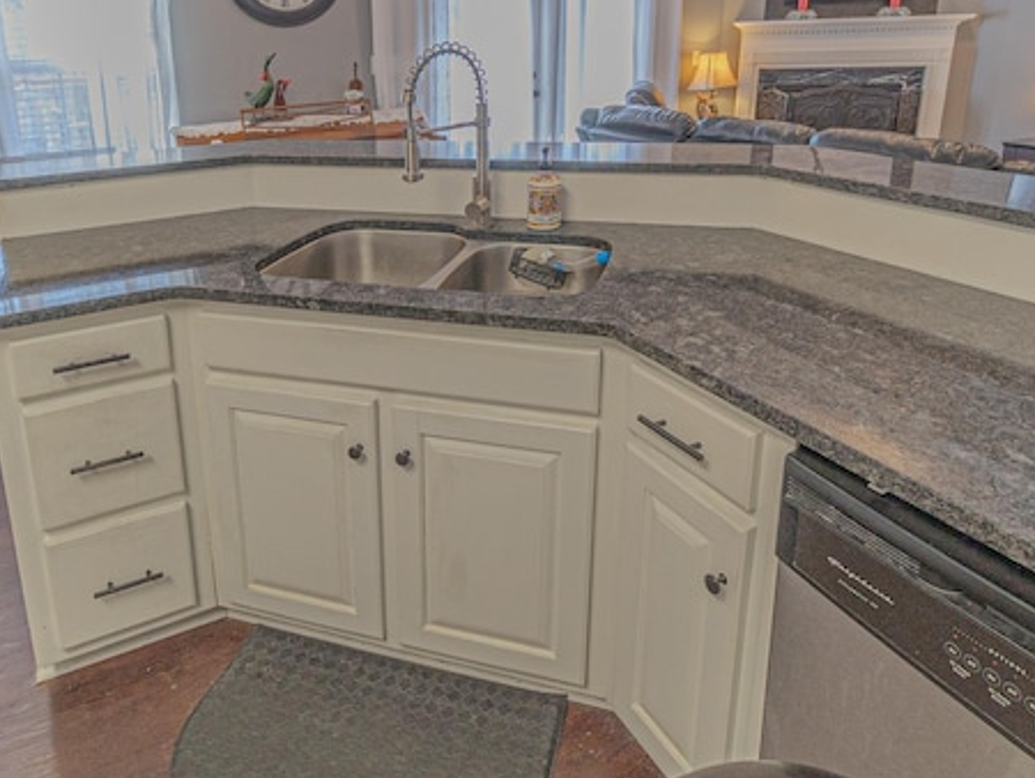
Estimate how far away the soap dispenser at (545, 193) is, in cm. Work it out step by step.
Endpoints: (546, 145), (545, 231)
Physical span: about 21.9 cm
Apparent span = sqrt((546 - 545)^2 + (231 - 145)^2) = 86 px
Focal length: about 880 px
Depth = focal length * physical span / apparent span = 880 * 21.9 / 86 = 224.1 cm
